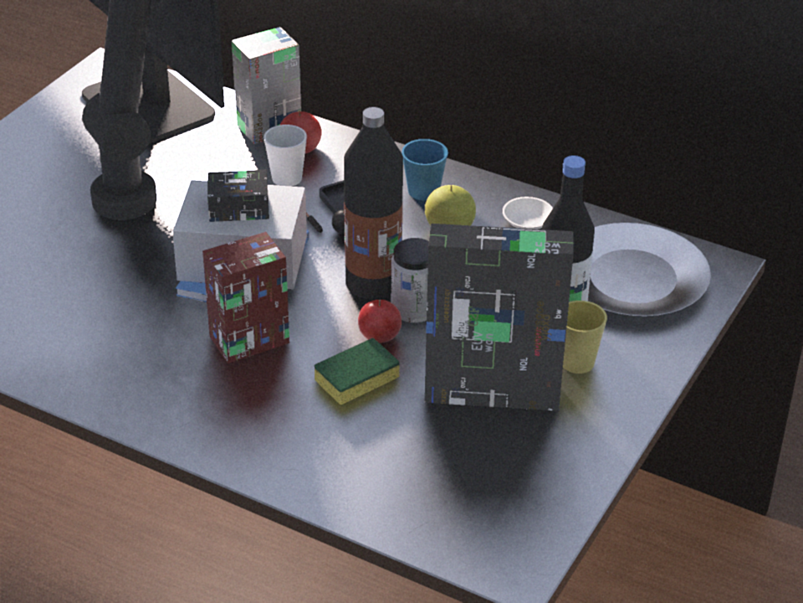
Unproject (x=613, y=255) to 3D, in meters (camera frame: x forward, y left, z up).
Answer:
(2.678, -0.338, 0.074)

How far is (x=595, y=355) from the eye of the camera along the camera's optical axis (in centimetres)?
244.9

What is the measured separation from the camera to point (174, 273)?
2637mm

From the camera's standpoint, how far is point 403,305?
8.281 feet

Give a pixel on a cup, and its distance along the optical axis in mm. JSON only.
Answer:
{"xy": [583, 336], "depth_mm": 2405}

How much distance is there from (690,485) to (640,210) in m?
0.675

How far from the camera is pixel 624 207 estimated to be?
3227 mm

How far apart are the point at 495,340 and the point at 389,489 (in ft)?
0.831

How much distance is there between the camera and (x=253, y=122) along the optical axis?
2892mm

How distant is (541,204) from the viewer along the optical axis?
2.762 metres

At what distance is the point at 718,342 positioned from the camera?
2554 mm

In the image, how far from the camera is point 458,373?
2.369 meters

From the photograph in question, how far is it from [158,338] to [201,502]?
1.063 metres

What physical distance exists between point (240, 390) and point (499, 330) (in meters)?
0.395

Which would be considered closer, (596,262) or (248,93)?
(596,262)

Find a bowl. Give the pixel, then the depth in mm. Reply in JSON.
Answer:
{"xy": [526, 212], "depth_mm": 2765}

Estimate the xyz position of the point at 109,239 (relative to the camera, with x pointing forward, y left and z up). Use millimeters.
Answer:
(2705, 469, 100)

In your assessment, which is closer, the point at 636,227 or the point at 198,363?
the point at 198,363
